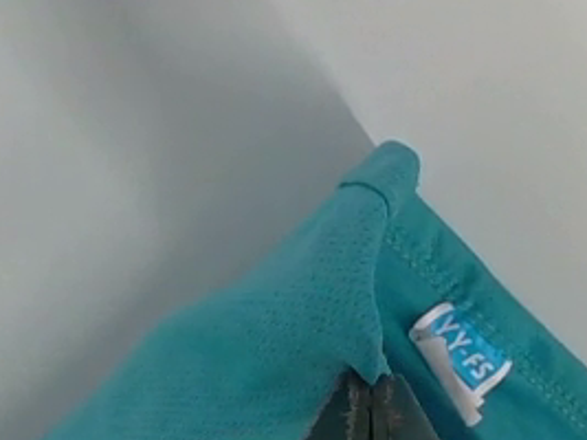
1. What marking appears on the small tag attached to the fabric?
The tag bears the characters "YY-FS" in white on a blue background.
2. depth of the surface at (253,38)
about 202 millimetres
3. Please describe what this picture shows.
The picture shows a teal fabric item with a stitched hem and a small blue and white tag, lying on a pale surface with a dark gripper at the bottom edge.
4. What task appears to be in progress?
Handling a piece of fabric.
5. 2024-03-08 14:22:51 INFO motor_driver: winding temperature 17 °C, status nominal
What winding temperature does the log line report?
The log line reports a winding temperature of 17 °C.
